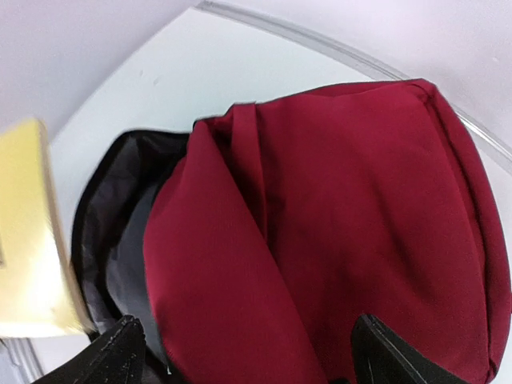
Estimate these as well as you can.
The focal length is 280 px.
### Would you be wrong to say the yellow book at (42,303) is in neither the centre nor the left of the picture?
Yes

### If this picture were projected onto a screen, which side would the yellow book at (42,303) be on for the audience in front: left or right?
Left

